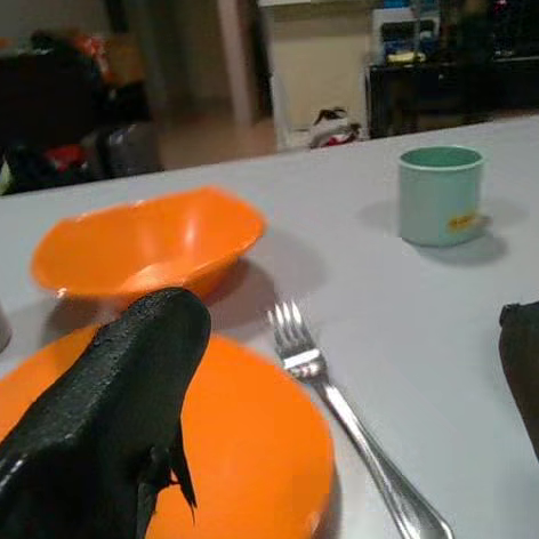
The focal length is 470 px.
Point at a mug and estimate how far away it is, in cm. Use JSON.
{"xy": [441, 177], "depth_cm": 38.3}
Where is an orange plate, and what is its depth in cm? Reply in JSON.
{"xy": [123, 251], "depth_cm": 41.7}
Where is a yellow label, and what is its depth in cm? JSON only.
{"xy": [459, 223], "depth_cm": 41.0}
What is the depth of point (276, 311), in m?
0.357
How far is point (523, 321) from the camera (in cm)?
9.0
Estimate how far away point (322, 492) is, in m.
0.202
